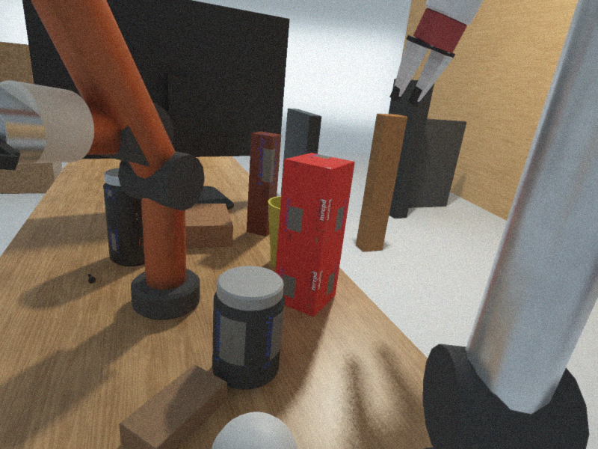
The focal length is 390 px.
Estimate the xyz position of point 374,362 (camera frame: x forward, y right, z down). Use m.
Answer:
(0.448, 0.088, 0.160)

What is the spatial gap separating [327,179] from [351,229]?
2225 millimetres

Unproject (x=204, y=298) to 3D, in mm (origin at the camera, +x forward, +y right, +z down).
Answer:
(538, -132, 104)

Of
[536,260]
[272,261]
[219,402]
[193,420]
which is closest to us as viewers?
[536,260]

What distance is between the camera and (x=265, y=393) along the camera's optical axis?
0.39m

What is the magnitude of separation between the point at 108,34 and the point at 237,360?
31.2 cm

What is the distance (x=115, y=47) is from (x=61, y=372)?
0.32 meters

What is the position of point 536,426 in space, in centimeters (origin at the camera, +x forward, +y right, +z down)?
(21.0, 12.9, 11.0)

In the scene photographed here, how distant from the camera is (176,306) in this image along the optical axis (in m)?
0.48

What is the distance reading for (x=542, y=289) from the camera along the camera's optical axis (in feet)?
0.61

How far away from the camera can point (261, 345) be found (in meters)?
0.37

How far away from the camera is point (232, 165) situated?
51.47 inches

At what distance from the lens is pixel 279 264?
52.6cm

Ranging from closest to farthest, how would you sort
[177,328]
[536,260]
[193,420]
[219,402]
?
[536,260] < [193,420] < [219,402] < [177,328]

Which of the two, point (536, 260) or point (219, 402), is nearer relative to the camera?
point (536, 260)

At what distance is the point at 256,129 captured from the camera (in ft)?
3.09

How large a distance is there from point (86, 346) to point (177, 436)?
18.0cm

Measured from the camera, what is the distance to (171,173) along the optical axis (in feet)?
1.38

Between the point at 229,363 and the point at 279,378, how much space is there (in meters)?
0.07

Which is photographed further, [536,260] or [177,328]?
[177,328]

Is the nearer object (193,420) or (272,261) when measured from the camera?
(193,420)

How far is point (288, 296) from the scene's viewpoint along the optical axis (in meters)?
0.53

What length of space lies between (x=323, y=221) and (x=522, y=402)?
297mm
